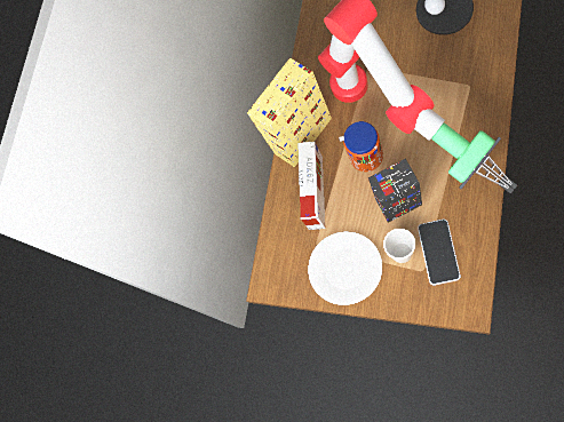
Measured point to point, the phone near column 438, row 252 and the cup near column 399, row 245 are 0.1 metres apart.
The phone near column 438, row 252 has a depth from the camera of 1.4 metres.
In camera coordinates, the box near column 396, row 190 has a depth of 1.3 metres.
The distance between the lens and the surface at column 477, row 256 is 1.4 metres.
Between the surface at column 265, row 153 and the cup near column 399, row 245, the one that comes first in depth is the cup near column 399, row 245.
